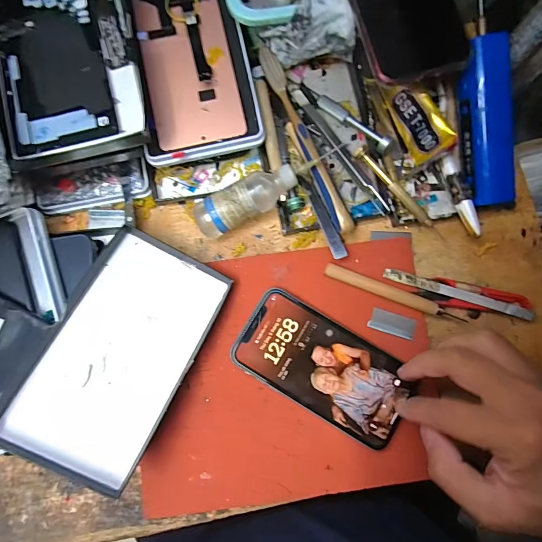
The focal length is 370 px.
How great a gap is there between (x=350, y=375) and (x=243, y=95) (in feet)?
0.815

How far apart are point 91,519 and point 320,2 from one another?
450 mm

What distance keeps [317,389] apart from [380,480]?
0.088 m

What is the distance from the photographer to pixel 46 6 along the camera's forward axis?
281 millimetres

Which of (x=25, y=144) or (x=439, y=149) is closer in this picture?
(x=25, y=144)

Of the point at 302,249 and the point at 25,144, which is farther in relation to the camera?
the point at 302,249

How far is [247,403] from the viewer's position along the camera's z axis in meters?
0.312

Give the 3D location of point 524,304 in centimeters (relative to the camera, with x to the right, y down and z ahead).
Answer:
(22.1, 2.9, 32.1)

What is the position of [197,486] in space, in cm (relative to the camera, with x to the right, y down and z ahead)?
(-6.1, 17.8, 30.3)

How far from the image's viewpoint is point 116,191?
327 millimetres

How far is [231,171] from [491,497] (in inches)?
12.19

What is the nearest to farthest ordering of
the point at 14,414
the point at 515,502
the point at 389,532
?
the point at 515,502 < the point at 14,414 < the point at 389,532

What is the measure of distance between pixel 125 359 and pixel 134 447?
6.5 centimetres

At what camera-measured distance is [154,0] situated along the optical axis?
0.310 metres

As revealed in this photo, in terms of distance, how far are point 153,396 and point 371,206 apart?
0.247 metres

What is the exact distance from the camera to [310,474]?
0.304 m

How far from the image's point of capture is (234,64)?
30.8cm

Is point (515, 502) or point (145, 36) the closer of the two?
point (515, 502)

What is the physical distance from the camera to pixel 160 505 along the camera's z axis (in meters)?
0.301

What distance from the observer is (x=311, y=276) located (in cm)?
32.8

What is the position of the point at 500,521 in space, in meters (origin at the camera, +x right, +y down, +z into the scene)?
(0.136, 0.148, 0.218)

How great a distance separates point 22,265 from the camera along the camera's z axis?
30.8 cm

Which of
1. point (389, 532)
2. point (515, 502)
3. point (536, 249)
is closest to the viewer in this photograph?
point (515, 502)
